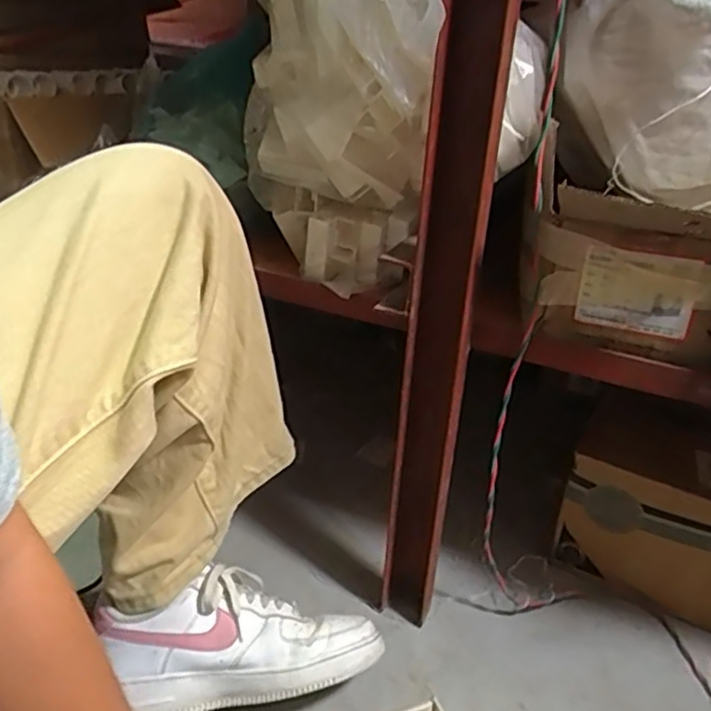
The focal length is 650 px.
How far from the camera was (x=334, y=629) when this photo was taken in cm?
59.8

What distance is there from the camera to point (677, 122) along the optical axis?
46.6cm

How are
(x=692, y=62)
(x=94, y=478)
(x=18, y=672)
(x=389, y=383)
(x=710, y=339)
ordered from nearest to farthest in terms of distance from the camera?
(x=18, y=672)
(x=94, y=478)
(x=692, y=62)
(x=710, y=339)
(x=389, y=383)

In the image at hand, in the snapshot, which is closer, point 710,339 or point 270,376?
point 710,339

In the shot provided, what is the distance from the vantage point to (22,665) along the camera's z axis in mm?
311

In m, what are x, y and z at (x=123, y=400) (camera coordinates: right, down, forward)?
(-0.147, 0.029, 0.426)

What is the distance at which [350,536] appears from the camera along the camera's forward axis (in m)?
0.827

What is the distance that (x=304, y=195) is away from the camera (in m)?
0.628

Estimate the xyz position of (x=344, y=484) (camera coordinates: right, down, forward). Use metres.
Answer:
(-0.014, 0.191, 0.960)

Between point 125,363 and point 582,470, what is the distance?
521mm

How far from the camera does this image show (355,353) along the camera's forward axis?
4.331ft

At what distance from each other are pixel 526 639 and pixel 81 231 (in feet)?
1.973

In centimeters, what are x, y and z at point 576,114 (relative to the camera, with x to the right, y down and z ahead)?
(20.1, -21.8, 57.4)

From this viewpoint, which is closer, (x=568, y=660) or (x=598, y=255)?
(x=598, y=255)

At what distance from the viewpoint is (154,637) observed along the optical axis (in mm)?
565

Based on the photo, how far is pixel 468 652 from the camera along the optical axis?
69.1 cm

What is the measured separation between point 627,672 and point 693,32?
23.76 inches

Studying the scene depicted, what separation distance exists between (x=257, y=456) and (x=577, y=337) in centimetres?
32.7

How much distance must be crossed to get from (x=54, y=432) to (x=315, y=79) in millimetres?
359

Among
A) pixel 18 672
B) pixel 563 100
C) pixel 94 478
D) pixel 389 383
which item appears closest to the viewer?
pixel 18 672

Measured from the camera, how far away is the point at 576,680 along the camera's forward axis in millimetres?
655

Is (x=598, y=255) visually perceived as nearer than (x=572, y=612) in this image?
Yes

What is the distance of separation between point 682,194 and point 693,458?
1.236 ft
